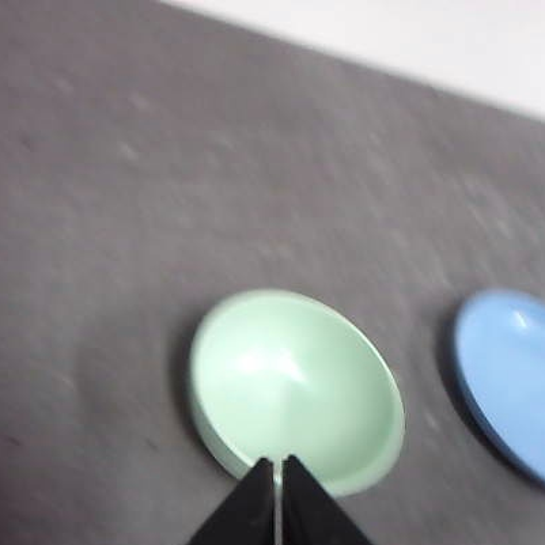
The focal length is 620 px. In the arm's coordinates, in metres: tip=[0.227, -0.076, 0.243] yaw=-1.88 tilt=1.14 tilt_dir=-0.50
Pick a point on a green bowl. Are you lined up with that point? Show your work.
Green bowl: pixel (296, 389)
Where the gripper would land if it went straight down: below the image
Offset right in the image ≈ 0.097 m
Offset up in the image ≈ 0.189 m
Image right, in the arm's axes = (cos(yaw), sin(yaw)) = (cos(-1.88), sin(-1.88)) = (-0.304, -0.953)
Image up, in the arm's axes = (-sin(yaw), cos(yaw)) = (0.953, -0.304)
Move = offset right × image right + offset up × image up = 0.097 × (-0.304, -0.953) + 0.189 × (0.953, -0.304) = (0.151, -0.150) m
Goal = tip + move = (0.227, -0.076) + (0.151, -0.150) = (0.378, -0.226) m
Length of the move = √(0.151² + (-0.150)²) = 0.213 m
Lined up (within 0.02 m)? 0.213 ≥ 0.02, so no
